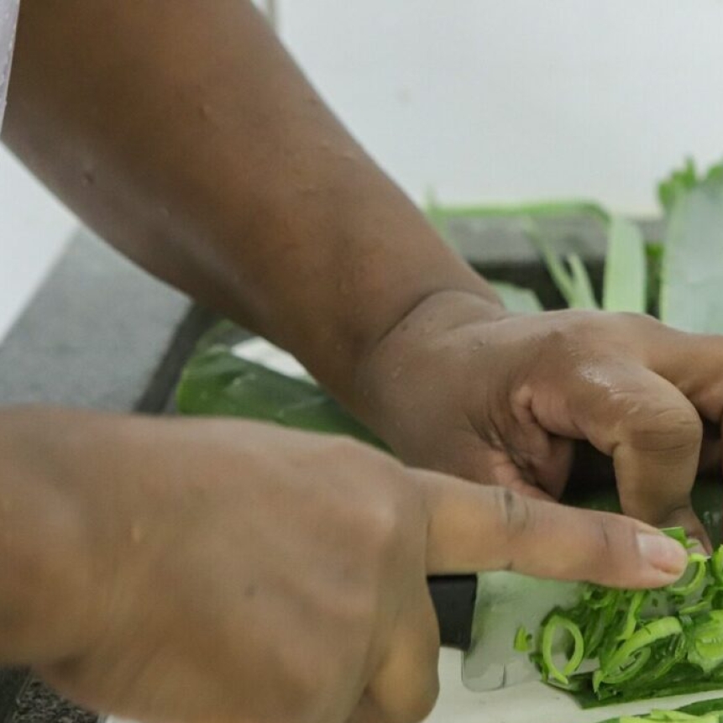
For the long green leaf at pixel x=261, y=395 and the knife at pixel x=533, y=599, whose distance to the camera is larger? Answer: The long green leaf
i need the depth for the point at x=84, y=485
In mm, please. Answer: 577 mm
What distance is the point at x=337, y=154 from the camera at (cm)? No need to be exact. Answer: 82 cm
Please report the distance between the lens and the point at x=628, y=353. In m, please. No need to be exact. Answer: 0.74 m
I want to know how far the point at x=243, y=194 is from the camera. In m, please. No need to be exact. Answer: 0.81 m
